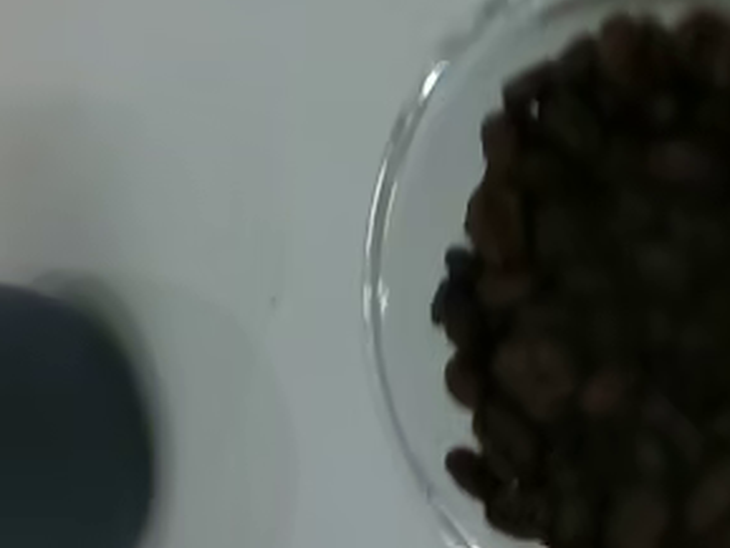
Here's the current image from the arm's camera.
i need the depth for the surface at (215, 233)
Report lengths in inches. 14.7 inches
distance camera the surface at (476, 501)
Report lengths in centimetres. 21.3 centimetres
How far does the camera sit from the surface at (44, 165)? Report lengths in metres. 0.428 metres
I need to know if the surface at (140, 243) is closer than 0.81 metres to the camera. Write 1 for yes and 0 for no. 1
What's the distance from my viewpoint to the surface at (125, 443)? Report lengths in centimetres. 39.4 centimetres
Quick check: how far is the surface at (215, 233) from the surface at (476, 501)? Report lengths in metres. 0.174 metres
